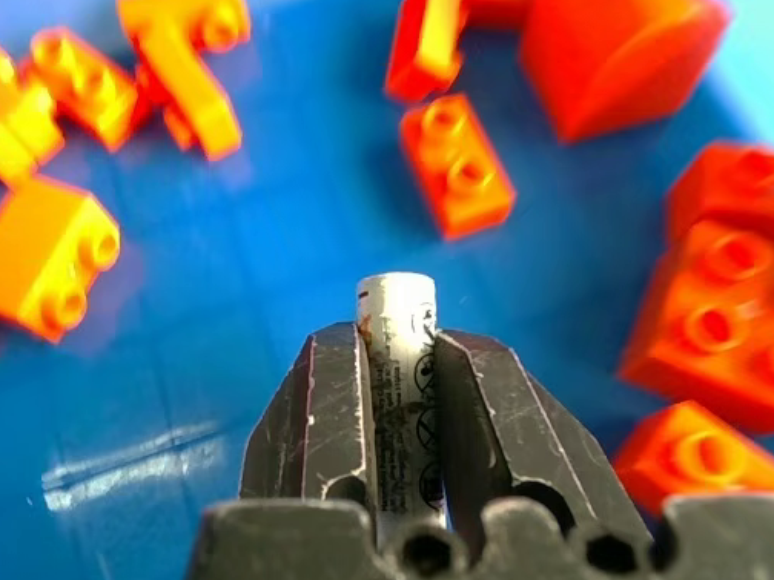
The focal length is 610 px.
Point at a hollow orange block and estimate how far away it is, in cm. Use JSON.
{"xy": [622, 37], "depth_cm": 13.3}
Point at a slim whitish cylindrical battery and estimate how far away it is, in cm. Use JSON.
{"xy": [396, 303], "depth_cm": 9.5}
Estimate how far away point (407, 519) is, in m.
0.090
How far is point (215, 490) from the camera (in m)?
0.136
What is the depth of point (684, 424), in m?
0.115
